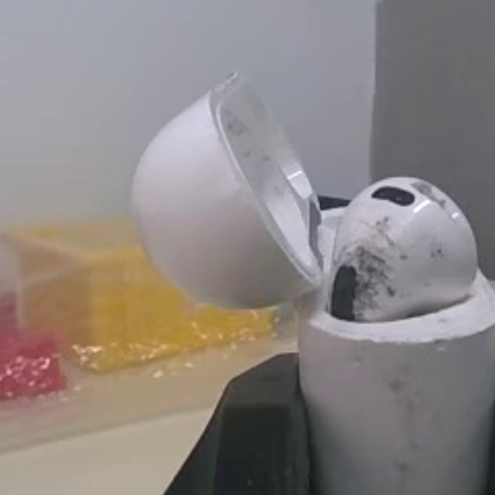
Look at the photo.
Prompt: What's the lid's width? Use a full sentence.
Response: The width of the lid is 0.017 metres.

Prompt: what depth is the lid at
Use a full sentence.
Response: The camera sees the lid at a depth of 0.071 metres.

